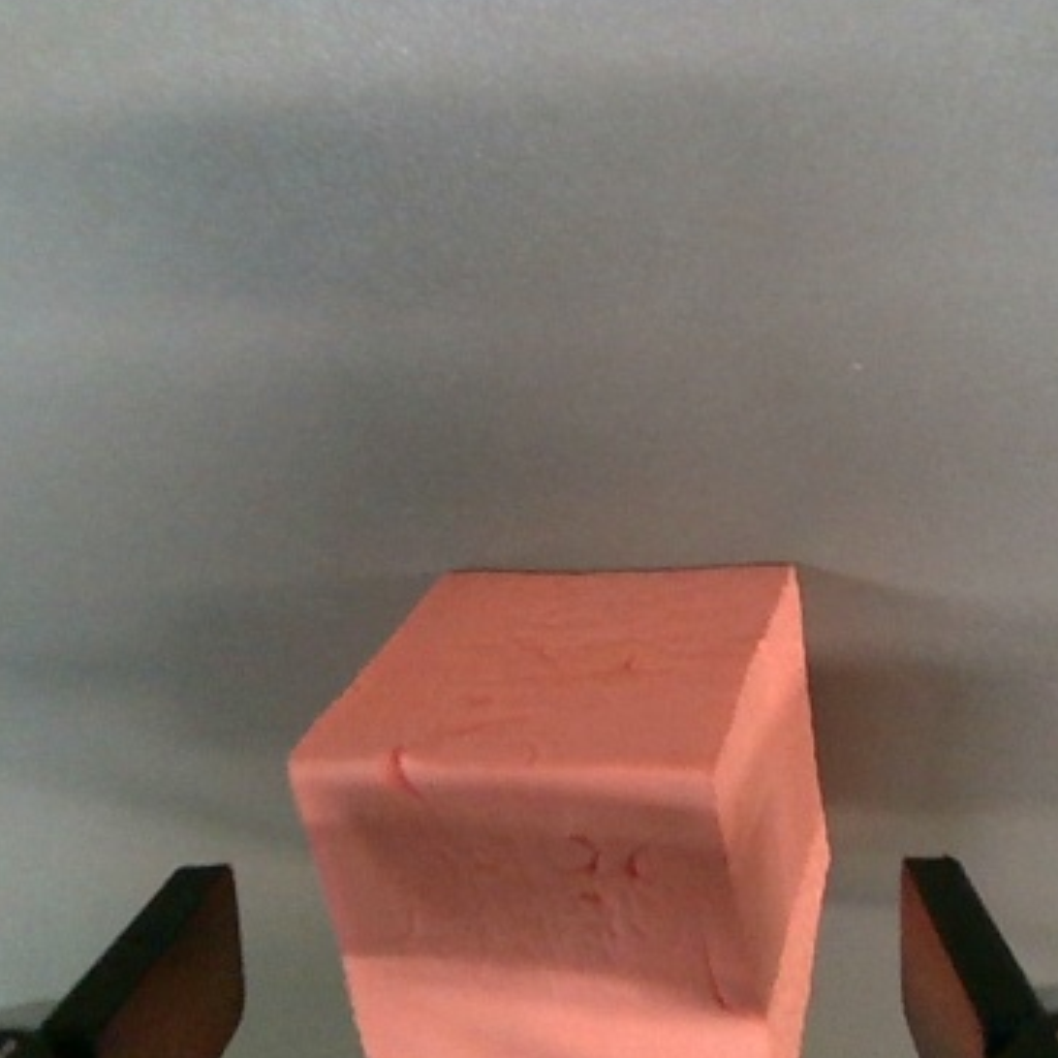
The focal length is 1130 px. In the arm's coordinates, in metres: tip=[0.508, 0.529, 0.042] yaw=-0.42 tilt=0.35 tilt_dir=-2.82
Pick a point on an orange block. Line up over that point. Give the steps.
Orange block: at (582, 832)
Going straight down, the gripper lands at: (572, 881)
Offset right in the image ≈ 0.008 m
Offset up in the image ≈ 0.026 m
Image right, in the arm's axes = (cos(yaw), sin(yaw)) = (cos(-0.42), sin(-0.42)) = (0.913, -0.408)
Image up, in the arm's axes = (-sin(yaw), cos(yaw)) = (0.408, 0.913)
Move = offset right * image right + offset up * image up = 0.008 * (0.913, -0.408) + 0.026 * (0.408, 0.913) = (0.018, 0.020) m
New position = tip + move = (0.508, 0.529) + (0.018, 0.020) = (0.526, 0.549) m
Length of the move = sqrt(0.018^2 + 0.020^2) = 0.027 m
Lined up before the move (within 0.02 m)? 0.027 >= 0.02, so no
